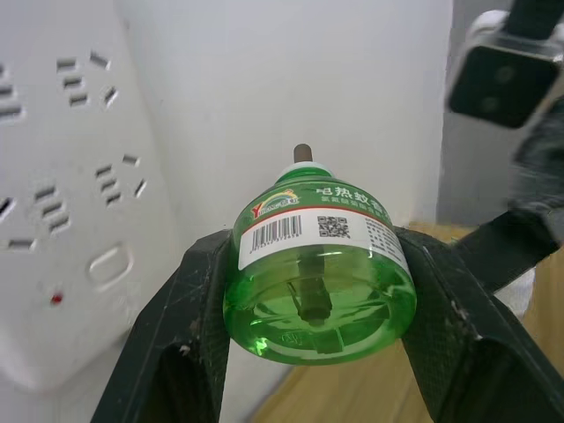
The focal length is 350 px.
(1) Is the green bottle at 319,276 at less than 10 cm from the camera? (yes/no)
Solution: Yes.
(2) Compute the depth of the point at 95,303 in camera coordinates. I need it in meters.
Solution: Roughly 0.138 m.
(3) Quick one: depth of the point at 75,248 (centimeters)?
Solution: 12.9 cm from the camera.
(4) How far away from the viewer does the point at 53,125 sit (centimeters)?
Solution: Maybe 11.9 cm.
